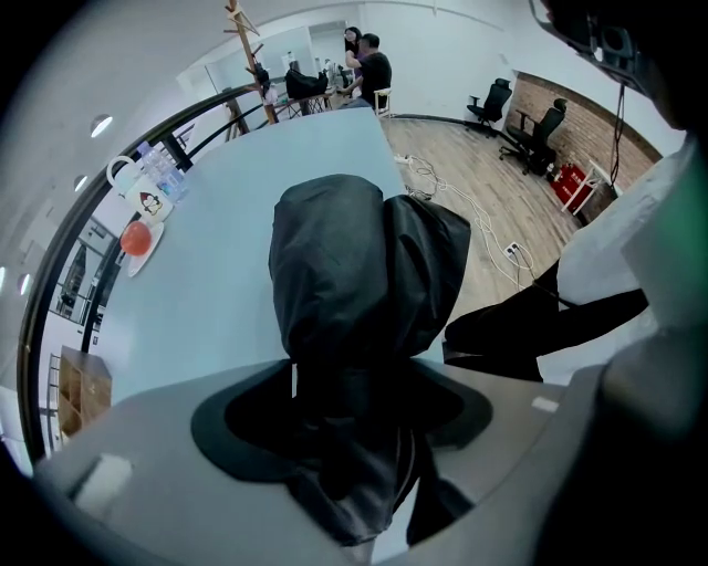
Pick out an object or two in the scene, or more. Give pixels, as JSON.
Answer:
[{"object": "umbrella", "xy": [355, 265]}]

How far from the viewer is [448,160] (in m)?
1.508

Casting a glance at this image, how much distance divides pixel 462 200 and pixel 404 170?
648 mm

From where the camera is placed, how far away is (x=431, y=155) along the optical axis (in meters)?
1.581

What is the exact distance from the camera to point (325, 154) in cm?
28.7

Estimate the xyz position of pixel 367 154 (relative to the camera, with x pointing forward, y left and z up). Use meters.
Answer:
(0.272, -0.032, 0.240)

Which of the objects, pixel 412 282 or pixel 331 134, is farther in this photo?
pixel 331 134

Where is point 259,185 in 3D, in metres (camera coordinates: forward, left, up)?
(0.264, 0.171, 0.177)

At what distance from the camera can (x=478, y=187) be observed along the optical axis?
4.141 ft

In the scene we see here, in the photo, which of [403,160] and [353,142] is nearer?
[353,142]

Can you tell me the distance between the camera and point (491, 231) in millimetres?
1023

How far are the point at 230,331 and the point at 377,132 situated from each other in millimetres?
492

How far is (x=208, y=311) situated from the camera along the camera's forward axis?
0.169m

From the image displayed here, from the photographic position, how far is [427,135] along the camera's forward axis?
6.217ft

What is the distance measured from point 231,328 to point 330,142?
1.345 ft

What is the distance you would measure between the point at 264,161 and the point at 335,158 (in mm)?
176

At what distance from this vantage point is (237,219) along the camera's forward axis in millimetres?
230

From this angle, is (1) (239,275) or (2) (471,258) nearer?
(1) (239,275)
